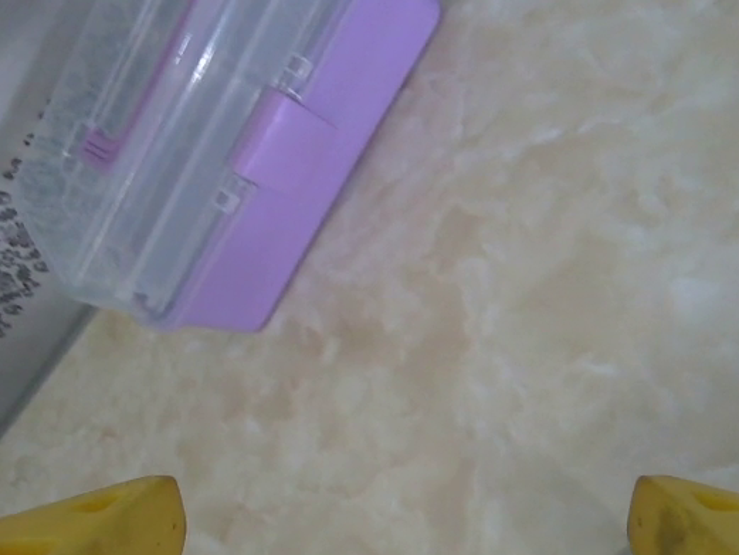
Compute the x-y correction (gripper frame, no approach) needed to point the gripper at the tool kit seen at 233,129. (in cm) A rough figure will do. left 9 / up 2
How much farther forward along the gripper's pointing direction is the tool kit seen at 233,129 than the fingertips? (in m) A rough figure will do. 0.23
